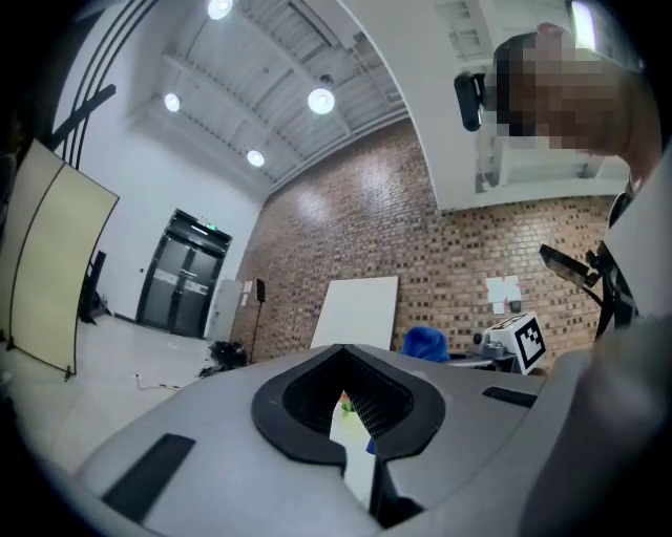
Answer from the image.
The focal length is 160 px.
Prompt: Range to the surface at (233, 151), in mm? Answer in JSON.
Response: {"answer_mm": 4272}

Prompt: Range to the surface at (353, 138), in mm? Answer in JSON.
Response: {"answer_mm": 3480}

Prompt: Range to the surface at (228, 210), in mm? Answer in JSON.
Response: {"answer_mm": 4405}

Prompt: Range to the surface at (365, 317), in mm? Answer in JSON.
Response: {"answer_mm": 1538}

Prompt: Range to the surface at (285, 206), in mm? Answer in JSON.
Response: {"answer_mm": 4112}

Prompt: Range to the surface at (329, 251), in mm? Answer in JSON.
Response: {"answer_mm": 2381}

